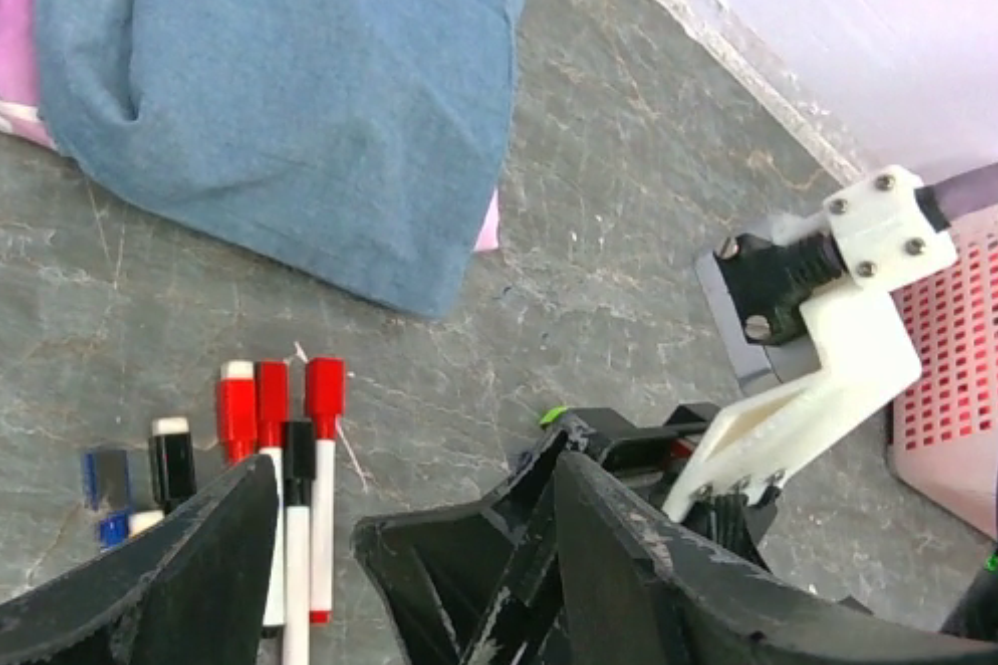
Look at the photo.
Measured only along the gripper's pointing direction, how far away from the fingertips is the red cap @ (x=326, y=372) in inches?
4.9 inches

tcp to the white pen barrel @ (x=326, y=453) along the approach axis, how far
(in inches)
3.8 inches

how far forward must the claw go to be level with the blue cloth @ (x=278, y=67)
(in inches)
7.7 inches

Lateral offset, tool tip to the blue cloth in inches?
left: 2.0 inches

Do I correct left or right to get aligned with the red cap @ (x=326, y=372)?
left

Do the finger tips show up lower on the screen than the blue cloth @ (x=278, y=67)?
yes

